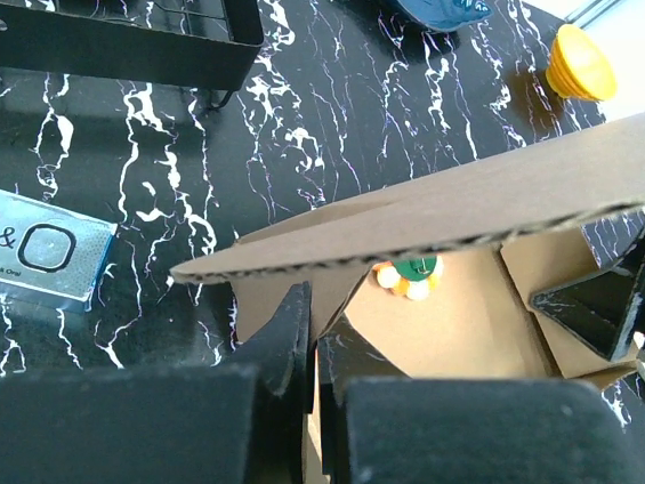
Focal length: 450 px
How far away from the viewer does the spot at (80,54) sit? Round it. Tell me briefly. Roughly 27cm from the viewpoint.
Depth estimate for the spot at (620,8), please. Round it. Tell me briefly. Roughly 75cm from the viewpoint.
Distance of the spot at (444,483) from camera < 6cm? Yes
